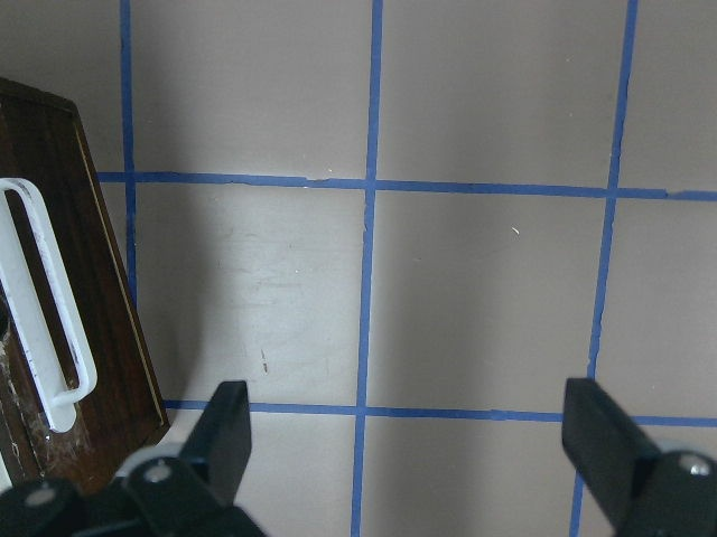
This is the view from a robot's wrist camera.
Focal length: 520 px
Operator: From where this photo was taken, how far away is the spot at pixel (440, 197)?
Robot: 20.3 in.
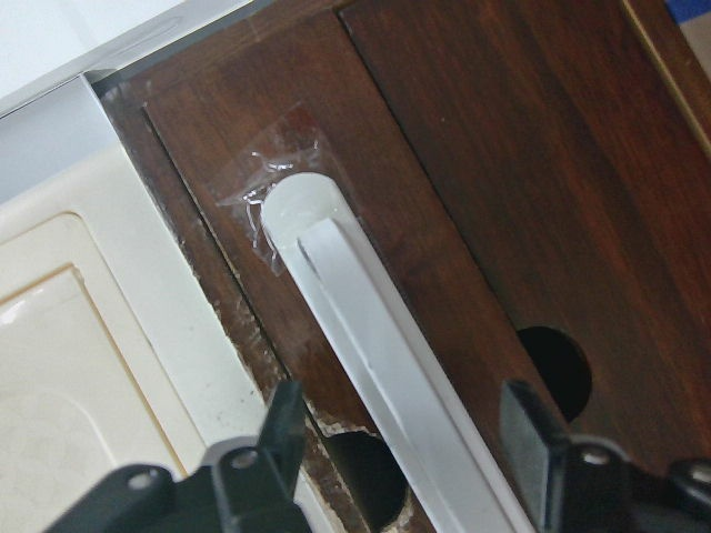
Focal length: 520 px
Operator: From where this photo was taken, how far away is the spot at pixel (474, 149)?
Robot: 7.7 in.
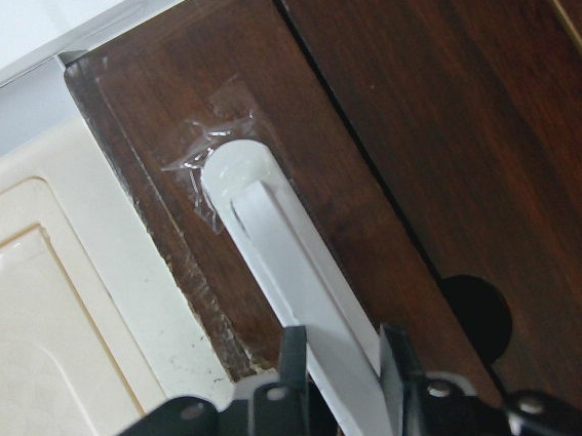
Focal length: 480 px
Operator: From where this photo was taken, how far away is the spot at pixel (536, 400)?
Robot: 4.0 in.
